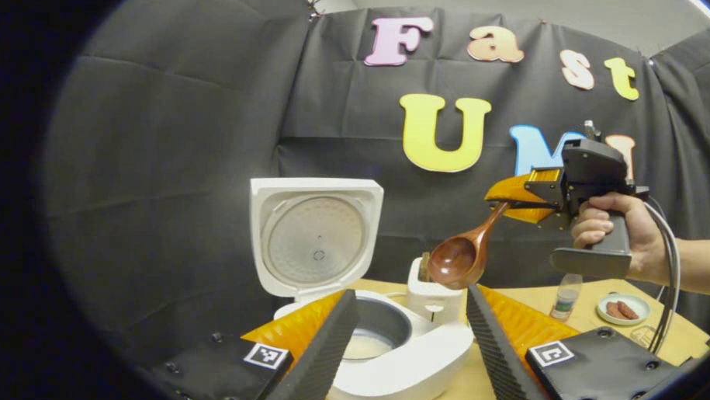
[request] I want to know how far the point at (483, 217) is from the camera.
A) 270 centimetres
B) 151 centimetres
C) 85 centimetres
D) 48 centimetres
[reply] C
[request] Camera-to-point at (384, 183) range?
A) 44 centimetres
B) 95 centimetres
[reply] B
[request] If you measured straight from the point at (242, 203) to the point at (385, 119) with a ruler, what would you get?
A) 68 centimetres
B) 125 centimetres
C) 20 centimetres
D) 36 centimetres
[reply] A
[request] What distance is the point at (312, 42) from the camera at?
A) 175 centimetres
B) 304 centimetres
C) 530 centimetres
D) 100 centimetres
[reply] D
[request] How long would a straight line from the point at (312, 42) to the point at (483, 217) be?
A) 123 centimetres
B) 222 centimetres
[reply] A
[request] From this vantage point, how far off is the point at (385, 119)?
A) 94 centimetres
B) 383 centimetres
C) 239 centimetres
D) 150 centimetres
[reply] A
[request] How far back from the point at (543, 328) is the point at (242, 203) along the optical axis?
A) 15 centimetres
B) 83 centimetres
C) 26 centimetres
D) 47 centimetres
[reply] B
